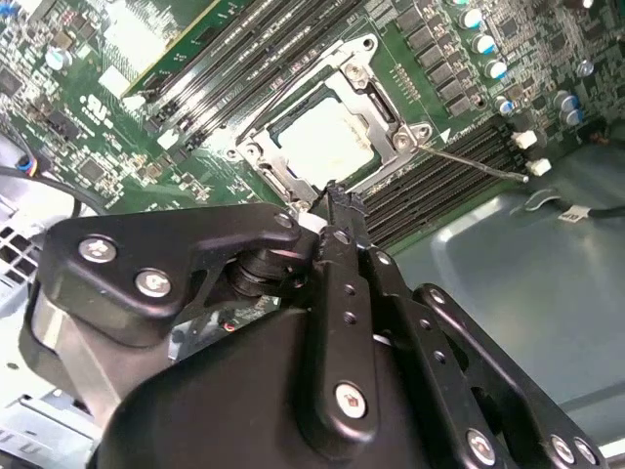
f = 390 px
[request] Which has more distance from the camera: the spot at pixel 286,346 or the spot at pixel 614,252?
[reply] spot at pixel 614,252
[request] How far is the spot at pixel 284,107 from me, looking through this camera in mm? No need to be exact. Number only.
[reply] 205
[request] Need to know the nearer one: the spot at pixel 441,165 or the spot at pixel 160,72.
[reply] spot at pixel 160,72
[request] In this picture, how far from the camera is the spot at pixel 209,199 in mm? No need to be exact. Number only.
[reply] 240
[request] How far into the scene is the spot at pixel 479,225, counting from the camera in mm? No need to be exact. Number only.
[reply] 236
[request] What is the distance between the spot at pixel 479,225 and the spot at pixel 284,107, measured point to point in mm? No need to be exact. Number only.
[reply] 136
